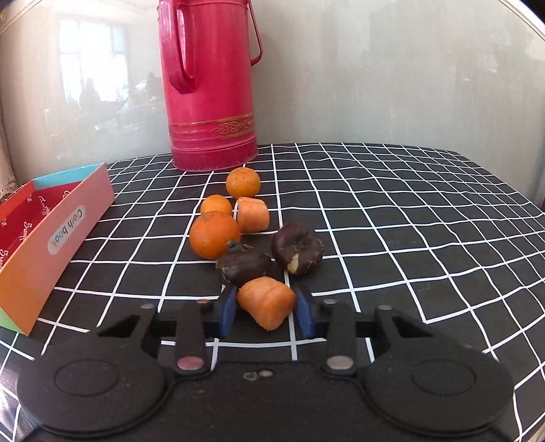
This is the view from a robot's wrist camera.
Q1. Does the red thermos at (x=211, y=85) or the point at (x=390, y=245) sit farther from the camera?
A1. red thermos at (x=211, y=85)

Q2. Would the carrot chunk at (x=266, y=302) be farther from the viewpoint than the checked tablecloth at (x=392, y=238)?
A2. nope

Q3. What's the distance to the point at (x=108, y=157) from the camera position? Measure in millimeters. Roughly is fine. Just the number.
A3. 488

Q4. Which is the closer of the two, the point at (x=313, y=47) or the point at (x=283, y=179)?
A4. point at (x=283, y=179)

